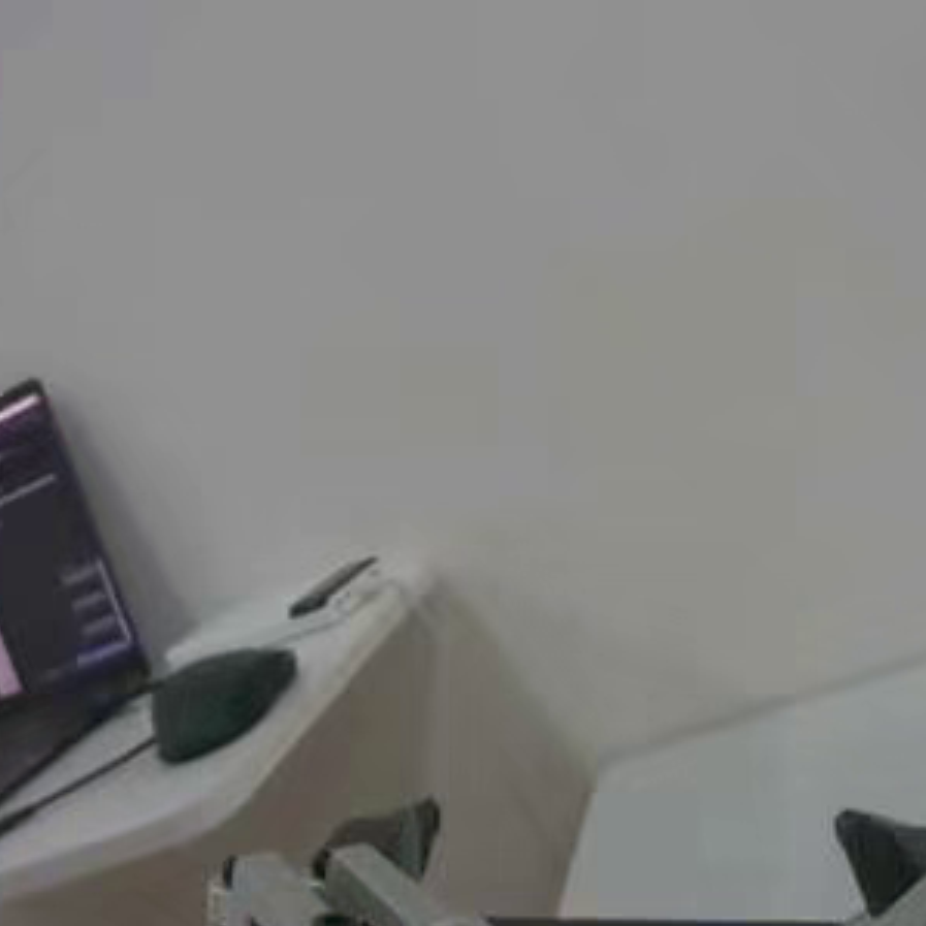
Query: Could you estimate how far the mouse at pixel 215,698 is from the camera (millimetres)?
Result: About 561 millimetres.
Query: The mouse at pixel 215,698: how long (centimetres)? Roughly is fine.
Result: Roughly 9 centimetres at its longest.
